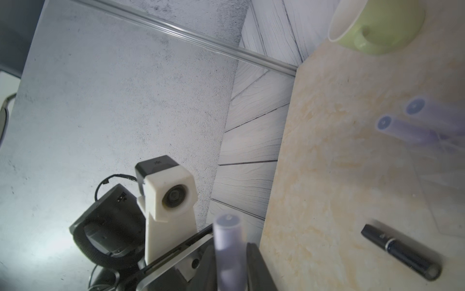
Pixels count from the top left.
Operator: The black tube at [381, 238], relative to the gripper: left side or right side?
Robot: right
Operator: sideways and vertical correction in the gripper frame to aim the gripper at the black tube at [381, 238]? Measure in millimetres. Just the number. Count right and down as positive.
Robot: 192, 92
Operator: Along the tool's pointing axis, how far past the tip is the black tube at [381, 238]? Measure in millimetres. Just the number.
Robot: 80
